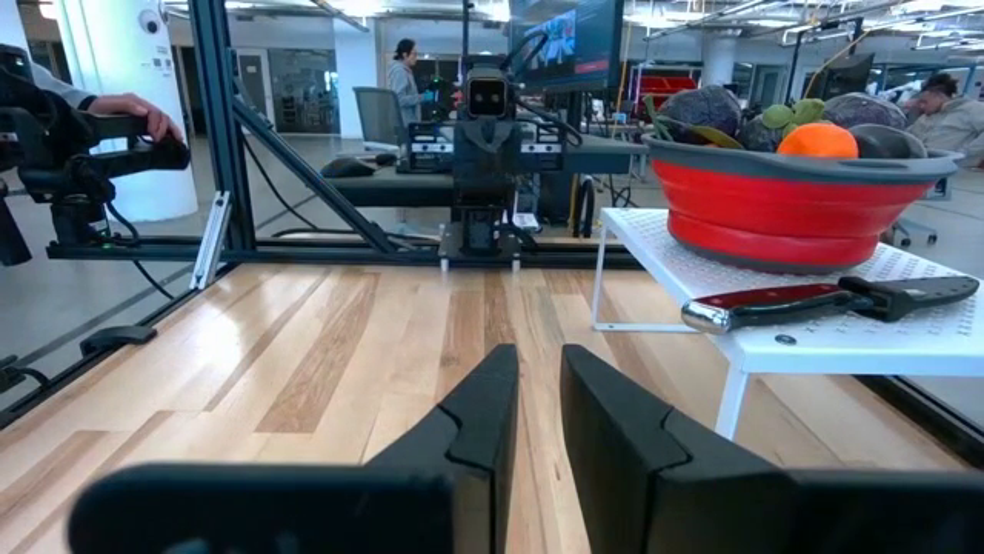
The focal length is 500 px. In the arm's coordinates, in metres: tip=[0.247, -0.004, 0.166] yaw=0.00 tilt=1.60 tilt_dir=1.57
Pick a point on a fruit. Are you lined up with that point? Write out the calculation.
Fruit: pixel (815, 136)
Going straight down, the gripper lands: below the picture
Offset right in the picture ~ 0.179 m
Offset up in the picture ~ 0.207 m
Picture right, in the arm's axes = (cos(yaw), sin(yaw)) = (cos(0.00), sin(0.00)) = (1.000, 0.000)
Picture up, in the arm's axes = (-sin(yaw), cos(yaw)) = (0.000, 1.000)
Move = offset right * picture right + offset up * picture up = 0.179 * (1.000, 0.000) + 0.207 * (0.000, 1.000) = (0.179, 0.207) m
New position = tip + move = (0.247, -0.004) + (0.179, 0.207) = (0.426, 0.203) m
Distance to move = sqrt(0.179**2 + 0.207**2) = 0.274 m
Lined up (within 0.02 m)? 0.274 >= 0.02, so no
